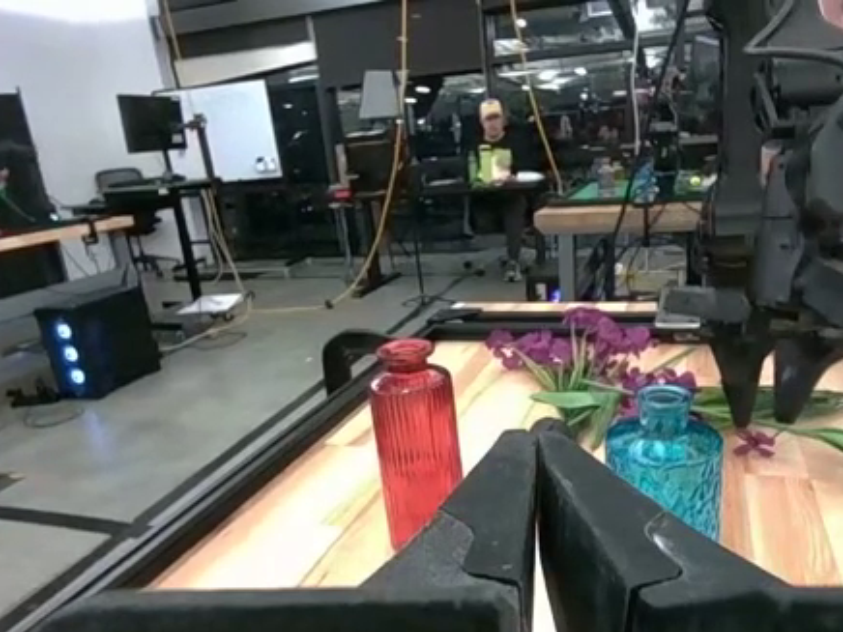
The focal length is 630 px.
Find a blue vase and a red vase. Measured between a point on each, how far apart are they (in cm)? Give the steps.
Blue vase: pixel (664, 447), depth ≈ 33.0 cm
Red vase: pixel (410, 389), depth ≈ 36.9 cm
Gap across the image ≈ 14.1 cm
Depth gap = 36.9 - 33.0 = 3.9 cm
Total distance = sqrt(gap across the image^2 + depth gap^2) = sqrt(14.1^2 + 3.9^2) = 14.6 cm
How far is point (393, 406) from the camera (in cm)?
36.9
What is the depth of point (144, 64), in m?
4.79
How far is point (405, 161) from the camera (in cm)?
445.2
